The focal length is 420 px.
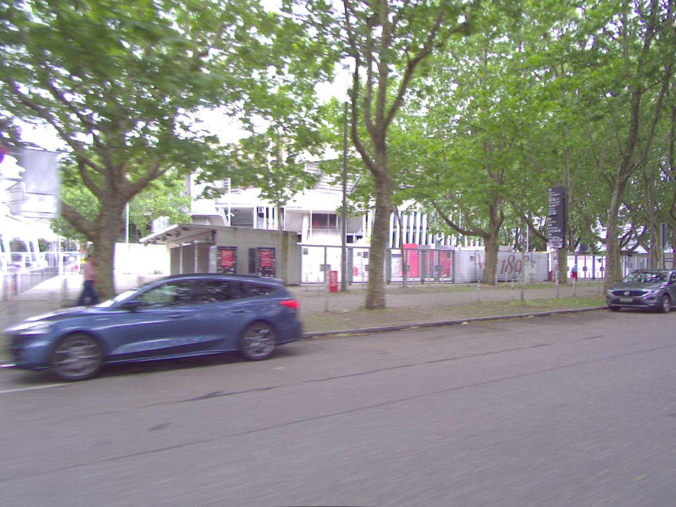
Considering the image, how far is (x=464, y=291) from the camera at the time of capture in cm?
2050

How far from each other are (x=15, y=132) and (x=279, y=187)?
41.2 feet

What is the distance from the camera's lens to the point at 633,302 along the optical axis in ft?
50.4

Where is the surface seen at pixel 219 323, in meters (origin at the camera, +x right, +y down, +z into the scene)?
(-1.94, 1.10, 6.73)

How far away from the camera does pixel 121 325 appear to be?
6039 mm

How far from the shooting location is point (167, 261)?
120 ft

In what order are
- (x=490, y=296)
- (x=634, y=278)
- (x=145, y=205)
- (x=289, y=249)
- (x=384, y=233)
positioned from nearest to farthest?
(x=384, y=233) < (x=634, y=278) < (x=490, y=296) < (x=289, y=249) < (x=145, y=205)

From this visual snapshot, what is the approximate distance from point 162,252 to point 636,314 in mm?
41891

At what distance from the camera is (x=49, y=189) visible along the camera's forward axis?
7.72m

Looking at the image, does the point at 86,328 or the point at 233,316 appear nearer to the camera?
the point at 86,328

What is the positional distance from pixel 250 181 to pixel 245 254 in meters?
6.59

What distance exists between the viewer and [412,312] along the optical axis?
12.6 metres

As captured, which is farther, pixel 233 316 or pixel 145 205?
pixel 145 205

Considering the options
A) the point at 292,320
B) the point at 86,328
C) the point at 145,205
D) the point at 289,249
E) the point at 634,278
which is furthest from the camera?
the point at 145,205

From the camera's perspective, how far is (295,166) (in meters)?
23.0

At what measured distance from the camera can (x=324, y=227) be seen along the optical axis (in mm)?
79185

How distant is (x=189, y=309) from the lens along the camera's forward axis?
21.5 feet

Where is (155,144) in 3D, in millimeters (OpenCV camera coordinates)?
(-4016, -2302, 9047)

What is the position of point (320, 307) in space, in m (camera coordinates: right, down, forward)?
(-0.57, 1.68, 13.37)

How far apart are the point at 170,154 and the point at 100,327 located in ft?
17.2

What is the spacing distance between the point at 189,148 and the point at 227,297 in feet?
13.0

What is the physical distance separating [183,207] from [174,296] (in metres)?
76.1

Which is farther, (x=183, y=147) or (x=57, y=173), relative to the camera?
(x=183, y=147)
